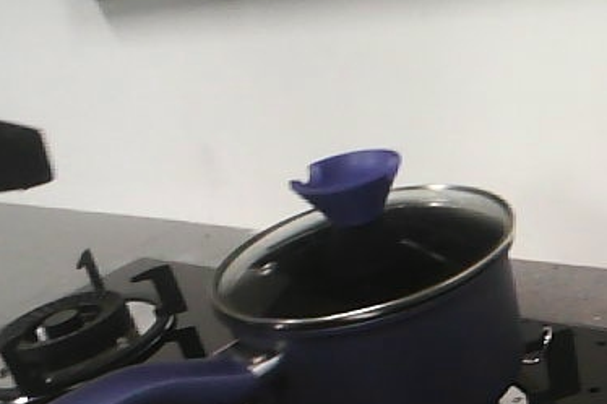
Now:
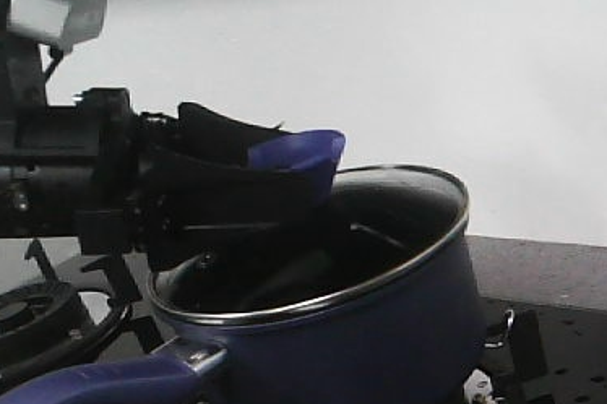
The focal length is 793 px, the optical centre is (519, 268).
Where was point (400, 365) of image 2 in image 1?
[443, 375]
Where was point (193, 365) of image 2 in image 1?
[252, 367]
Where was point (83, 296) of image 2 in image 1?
[130, 305]
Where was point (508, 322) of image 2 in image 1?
[546, 339]
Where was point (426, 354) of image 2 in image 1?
[468, 365]
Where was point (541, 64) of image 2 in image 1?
[580, 93]
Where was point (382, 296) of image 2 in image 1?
[430, 307]
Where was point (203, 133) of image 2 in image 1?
moved
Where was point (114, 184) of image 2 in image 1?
moved
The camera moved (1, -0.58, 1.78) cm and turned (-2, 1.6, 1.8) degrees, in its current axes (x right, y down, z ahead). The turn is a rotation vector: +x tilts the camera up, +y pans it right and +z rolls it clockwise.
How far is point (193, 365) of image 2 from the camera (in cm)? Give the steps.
In image 1: (252, 367)
Lens distortion: small
Corrected for the turn = (252, 367) rotated by (2, -1.6, -1.8) degrees = (231, 349)
Shift in x = 231 - 193 = 38 px
Pixels from centre = 231 - 519 = -288 px
Depth = (focal length × move right - pixels from centre × move ahead) / shift = (793 × 1 - (-288) × 1.78) / 38 = (793 - (-512.64)) / 38 = 1305.64 / 38 = 34.4 cm
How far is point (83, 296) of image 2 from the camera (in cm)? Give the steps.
In image 1: (130, 305)
Lens distortion: small
Corrected for the turn = (130, 305) rotated by (2, -1.6, -1.8) degrees = (104, 290)
Shift in x = 104 - 83 = 21 px
Pixels from centre = 104 - 519 = -415 px
Depth = (focal length × move right - pixels from centre × move ahead) / shift = (793 × 1 - (-415) × 1.78) / 21 = (793 - (-738.7)) / 21 = 1531.7 / 21 = 72.9 cm
